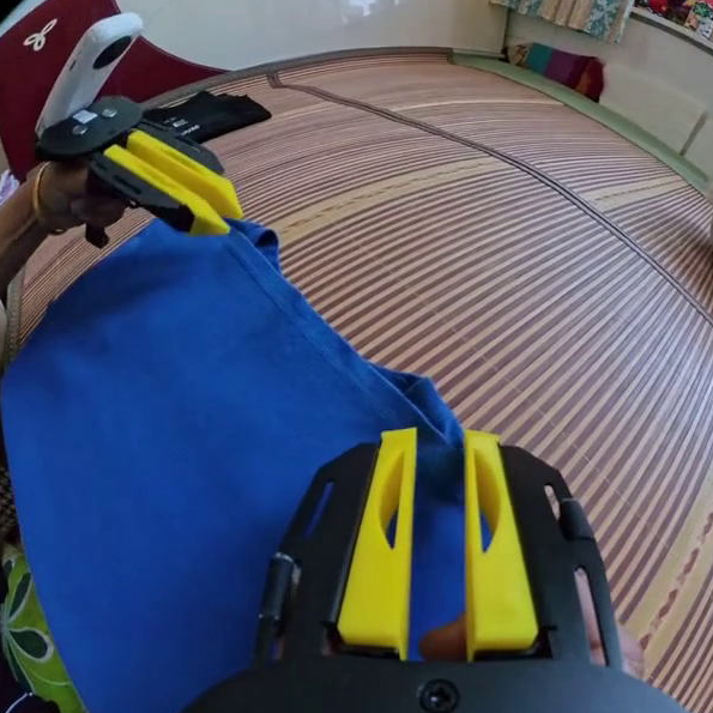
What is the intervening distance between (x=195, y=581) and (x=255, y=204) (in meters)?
0.473

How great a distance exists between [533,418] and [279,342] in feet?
0.797

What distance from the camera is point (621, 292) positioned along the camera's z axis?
359 mm

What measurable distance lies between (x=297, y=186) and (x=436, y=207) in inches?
8.45

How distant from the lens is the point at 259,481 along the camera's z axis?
0.810ft

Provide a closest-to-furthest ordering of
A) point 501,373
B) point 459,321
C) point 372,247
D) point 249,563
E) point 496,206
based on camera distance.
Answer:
point 249,563 → point 501,373 → point 459,321 → point 372,247 → point 496,206

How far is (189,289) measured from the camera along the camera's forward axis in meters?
0.373

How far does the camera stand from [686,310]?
13.77 inches

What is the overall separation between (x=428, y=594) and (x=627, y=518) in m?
0.191

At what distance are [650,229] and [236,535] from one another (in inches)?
32.13

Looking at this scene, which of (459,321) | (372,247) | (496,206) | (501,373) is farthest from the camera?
(496,206)

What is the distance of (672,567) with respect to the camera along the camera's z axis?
0.162 m

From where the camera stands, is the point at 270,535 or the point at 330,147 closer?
the point at 270,535

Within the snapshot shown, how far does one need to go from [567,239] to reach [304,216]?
368 mm

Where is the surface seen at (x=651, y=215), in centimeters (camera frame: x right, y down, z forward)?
(60.8, -36.2, 53.1)

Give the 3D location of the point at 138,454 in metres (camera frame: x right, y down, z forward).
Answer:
(-0.208, 0.077, 0.276)

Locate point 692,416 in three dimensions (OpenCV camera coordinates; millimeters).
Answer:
(372, 45, 247)

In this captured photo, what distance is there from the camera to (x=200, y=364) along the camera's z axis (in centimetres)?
31.7

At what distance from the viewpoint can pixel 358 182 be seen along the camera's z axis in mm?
498

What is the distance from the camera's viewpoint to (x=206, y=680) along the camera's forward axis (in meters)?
0.162

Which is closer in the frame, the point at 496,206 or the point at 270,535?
the point at 270,535

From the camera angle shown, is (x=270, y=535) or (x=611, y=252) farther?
(x=611, y=252)

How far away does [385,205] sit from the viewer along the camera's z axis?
0.453 metres
